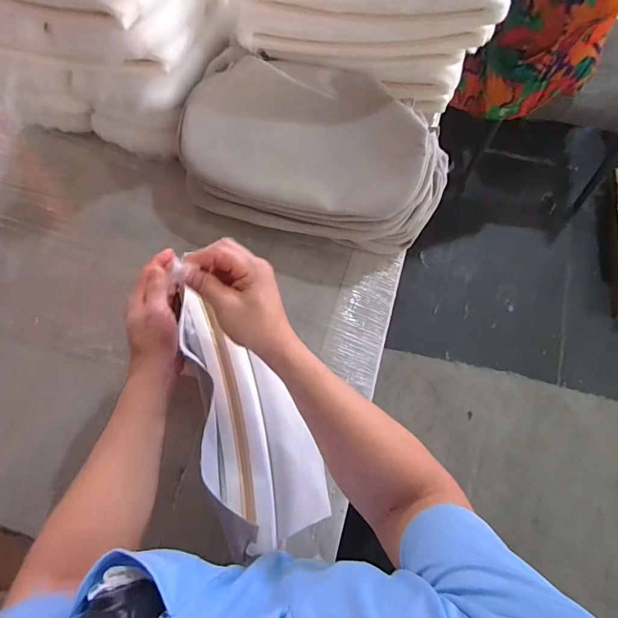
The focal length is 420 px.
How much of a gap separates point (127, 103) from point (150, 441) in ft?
2.116

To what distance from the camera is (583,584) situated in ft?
3.990

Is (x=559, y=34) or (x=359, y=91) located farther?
(x=559, y=34)

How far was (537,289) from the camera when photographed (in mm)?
1595

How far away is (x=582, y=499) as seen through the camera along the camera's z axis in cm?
132.7

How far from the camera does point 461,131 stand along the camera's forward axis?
1537 mm

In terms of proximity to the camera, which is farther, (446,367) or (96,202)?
(446,367)

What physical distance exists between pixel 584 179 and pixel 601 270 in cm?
39.6

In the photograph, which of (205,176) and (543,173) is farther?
(543,173)

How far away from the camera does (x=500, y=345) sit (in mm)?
1559

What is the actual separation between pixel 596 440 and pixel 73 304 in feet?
5.207

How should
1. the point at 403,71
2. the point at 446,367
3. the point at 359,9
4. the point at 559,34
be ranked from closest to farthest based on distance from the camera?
the point at 359,9 < the point at 403,71 < the point at 559,34 < the point at 446,367

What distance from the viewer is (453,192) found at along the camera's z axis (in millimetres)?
1778

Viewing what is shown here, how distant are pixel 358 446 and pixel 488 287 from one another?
1356mm

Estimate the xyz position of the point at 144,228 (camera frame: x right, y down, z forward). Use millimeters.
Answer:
(-337, -165, 867)

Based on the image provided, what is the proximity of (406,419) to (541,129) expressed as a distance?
1.263 m

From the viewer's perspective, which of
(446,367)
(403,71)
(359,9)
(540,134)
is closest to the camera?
(359,9)

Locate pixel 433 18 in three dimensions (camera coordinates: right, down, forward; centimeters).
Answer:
(21.8, -50.6, 73.6)

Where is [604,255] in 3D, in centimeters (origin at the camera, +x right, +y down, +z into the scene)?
(113.7, -20.7, 162.5)

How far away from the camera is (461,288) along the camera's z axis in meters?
1.570

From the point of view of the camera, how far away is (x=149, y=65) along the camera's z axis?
74.5cm

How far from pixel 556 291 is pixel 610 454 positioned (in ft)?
1.910

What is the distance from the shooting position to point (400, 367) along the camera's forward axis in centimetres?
148.5
